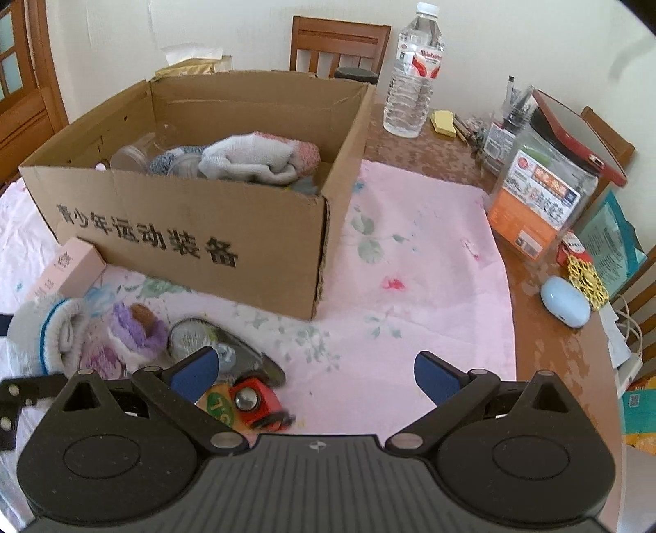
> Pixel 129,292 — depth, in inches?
8.5
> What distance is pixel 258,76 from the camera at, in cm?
27.6
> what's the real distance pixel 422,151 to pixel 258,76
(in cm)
25.0
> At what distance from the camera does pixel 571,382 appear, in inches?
7.3
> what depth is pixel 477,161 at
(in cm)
40.4
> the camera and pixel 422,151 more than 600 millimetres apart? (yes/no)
No
